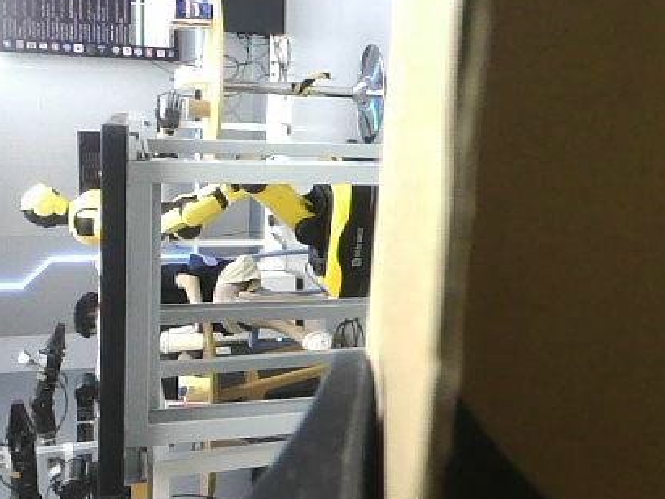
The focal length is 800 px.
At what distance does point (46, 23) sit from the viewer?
4375 mm

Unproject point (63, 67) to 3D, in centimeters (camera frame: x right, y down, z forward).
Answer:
(-147.3, -100.8, 445.0)

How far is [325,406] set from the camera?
0.325 feet

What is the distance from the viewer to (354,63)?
3.474 meters

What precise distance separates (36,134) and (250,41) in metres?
1.287

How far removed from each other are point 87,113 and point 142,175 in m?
3.382

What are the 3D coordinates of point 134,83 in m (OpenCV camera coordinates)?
(-1.117, -0.946, 4.557)

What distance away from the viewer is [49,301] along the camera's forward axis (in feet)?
15.537

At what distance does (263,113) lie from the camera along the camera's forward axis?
4.396 metres

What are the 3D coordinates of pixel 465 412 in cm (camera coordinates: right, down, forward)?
(1.6, 1.9, 9.4)

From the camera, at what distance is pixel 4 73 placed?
14.400 feet

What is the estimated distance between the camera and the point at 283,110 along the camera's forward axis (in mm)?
4362

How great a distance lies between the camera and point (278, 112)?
171.79 inches

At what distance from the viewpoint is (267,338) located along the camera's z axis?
3794 millimetres
